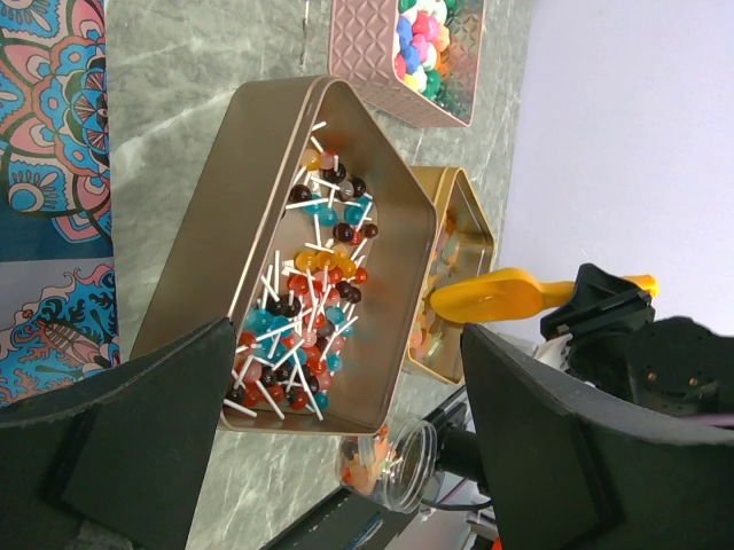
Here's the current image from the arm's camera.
### Could you figure out which of the scoop at pixel [505, 296] and the point at [552, 112] is farther away?
The point at [552, 112], I'd say.

### Find which of the point at [135, 462] and the point at [663, 33] lies farther from the camera.
The point at [663, 33] is further away.

### How far apart are the point at [663, 33] and the scoop at pixel [505, 296] in real space, point to point?
About 57.5 cm apart.

### How distant is the point at [656, 418] from the point at [135, 462]?
Close to 9.4 cm.

### Is the point at [189, 344] at less than 20 cm from the camera?
Yes

### Is the camera more than 70 cm away from the point at [614, 295]?
No

### Need depth of the point at [108, 526] from the camera.
It's about 7.8 cm away.

### Give me the range from the camera to the point at [656, 418].
Around 7.3 cm.

